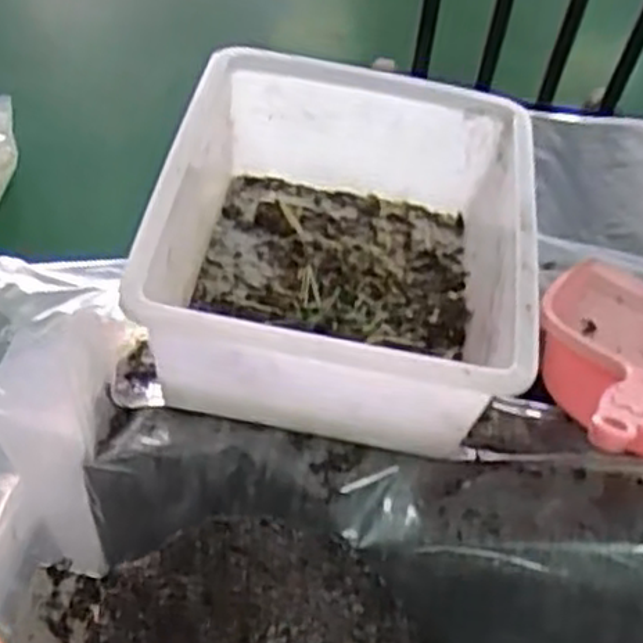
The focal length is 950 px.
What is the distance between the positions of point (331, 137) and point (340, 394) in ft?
1.058

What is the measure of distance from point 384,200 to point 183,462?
35.2 cm

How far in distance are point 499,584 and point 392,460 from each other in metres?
0.122

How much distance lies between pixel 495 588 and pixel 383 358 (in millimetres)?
212

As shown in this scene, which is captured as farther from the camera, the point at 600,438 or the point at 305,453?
the point at 305,453

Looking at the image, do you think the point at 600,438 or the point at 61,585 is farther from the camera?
the point at 61,585

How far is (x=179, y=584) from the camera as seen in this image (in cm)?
55.3

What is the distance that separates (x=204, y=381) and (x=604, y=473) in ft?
0.994

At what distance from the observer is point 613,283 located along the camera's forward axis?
869 mm

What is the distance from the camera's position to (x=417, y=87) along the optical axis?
2.839 ft

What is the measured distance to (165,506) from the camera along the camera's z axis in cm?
69.7

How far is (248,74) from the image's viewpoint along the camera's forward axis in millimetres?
864

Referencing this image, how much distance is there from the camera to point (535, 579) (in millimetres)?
688

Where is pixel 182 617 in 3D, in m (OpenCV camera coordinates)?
(-0.083, 0.175, 0.538)

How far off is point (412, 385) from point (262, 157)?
0.365 m

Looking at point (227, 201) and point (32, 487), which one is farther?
point (32, 487)

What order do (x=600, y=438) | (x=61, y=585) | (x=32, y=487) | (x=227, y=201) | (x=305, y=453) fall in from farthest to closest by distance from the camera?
1. (x=32, y=487)
2. (x=227, y=201)
3. (x=61, y=585)
4. (x=305, y=453)
5. (x=600, y=438)

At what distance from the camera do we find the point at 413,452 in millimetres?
699

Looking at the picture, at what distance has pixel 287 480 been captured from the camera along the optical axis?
26.99 inches

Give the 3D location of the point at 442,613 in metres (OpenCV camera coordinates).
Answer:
(0.093, 0.221, 0.699)

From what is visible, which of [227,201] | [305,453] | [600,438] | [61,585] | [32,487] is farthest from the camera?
[32,487]

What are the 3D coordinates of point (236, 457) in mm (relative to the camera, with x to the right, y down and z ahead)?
(-63, 100, 686)

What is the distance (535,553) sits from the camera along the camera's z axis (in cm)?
68.5
